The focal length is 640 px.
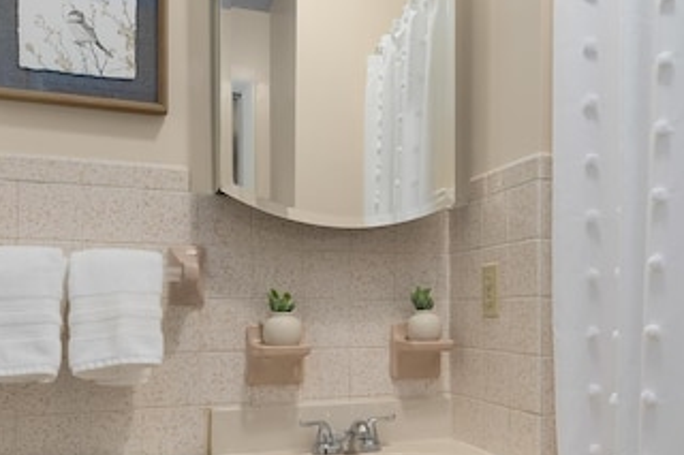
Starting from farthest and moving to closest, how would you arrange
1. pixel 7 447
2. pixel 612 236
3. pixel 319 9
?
1. pixel 319 9
2. pixel 7 447
3. pixel 612 236

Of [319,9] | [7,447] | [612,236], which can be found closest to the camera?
[612,236]

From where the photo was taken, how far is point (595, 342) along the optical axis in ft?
3.56

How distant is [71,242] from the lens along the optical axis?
4.68ft

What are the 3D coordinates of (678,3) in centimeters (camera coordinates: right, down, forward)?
(50, -33, 95)

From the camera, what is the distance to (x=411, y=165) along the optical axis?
1.57 m

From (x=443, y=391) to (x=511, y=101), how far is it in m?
0.73

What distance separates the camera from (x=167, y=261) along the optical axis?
4.69ft

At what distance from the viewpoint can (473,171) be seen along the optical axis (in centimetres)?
157

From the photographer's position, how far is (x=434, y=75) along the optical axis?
1.59m

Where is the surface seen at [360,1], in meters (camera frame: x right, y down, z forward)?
(0.05, -0.53, 1.60)

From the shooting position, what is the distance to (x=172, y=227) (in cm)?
149

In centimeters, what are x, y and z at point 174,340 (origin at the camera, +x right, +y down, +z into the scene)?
(-37, 26, 146)

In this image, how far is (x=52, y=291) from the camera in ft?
4.09

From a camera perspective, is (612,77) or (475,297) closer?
(612,77)

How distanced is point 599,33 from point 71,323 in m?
1.12

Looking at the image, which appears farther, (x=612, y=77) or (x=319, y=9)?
(x=319, y=9)

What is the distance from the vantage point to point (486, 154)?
1.52 meters

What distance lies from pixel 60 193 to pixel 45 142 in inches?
4.5

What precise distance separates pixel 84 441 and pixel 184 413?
21 centimetres

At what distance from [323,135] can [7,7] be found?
0.69 meters

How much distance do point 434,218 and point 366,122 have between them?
0.99 feet

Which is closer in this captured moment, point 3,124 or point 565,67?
point 565,67
